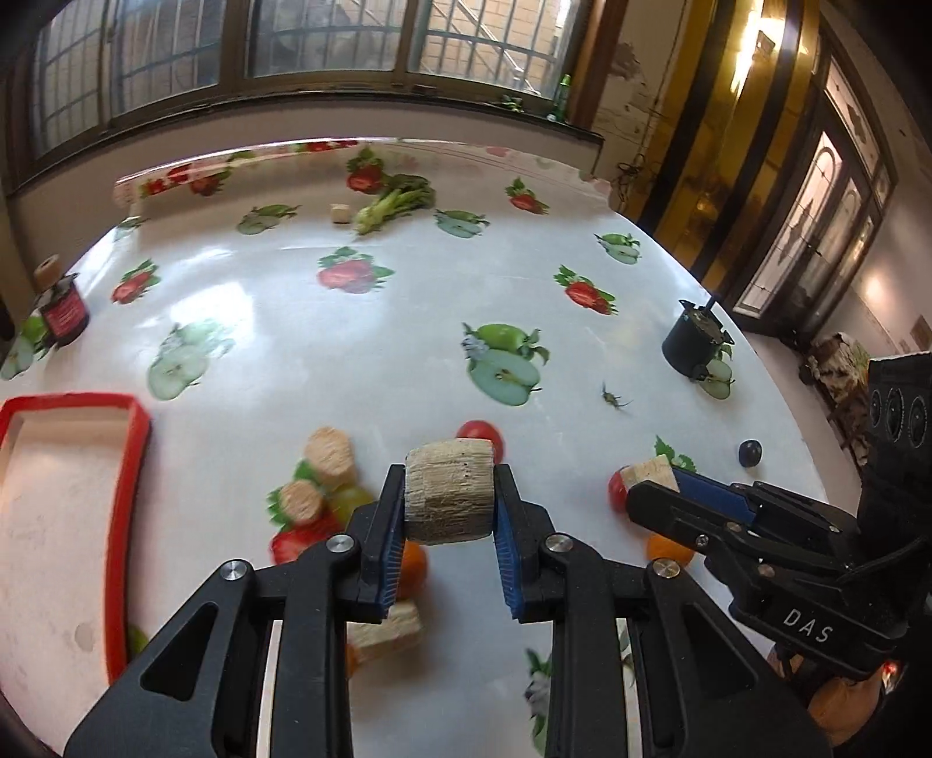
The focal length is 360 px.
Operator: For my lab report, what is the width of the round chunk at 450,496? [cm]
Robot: about 2.7 cm
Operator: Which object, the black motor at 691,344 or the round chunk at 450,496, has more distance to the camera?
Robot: the black motor
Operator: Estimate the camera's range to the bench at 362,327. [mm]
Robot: about 288 mm
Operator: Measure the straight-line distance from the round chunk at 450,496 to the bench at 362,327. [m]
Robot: about 0.216 m
